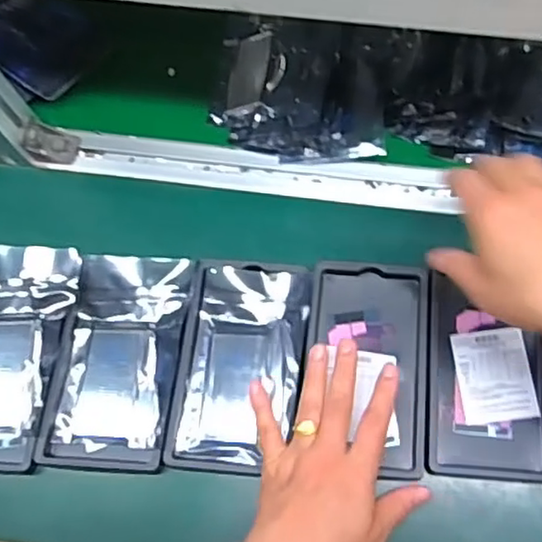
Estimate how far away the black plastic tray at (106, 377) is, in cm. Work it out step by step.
Edges: (136, 256), (96, 469)
Actual span ≈ 16.6 cm
Span in pixels = √((136 - 96)² + (469 - 256)²) = 217 px
Focal length ≈ 630 px
Distance = focal length × actual span / span in pixels = 630 × 16.6 / 217 = 48.2 cm
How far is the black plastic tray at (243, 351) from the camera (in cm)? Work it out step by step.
Edges: (254, 265), (225, 472)
Actual span ≈ 16.1 cm
Span in pixels = √((254 - 225)² + (472 - 265)²) = 209 px
Distance = focal length × actual span / span in pixels = 630 × 16.1 / 209 = 48.5 cm
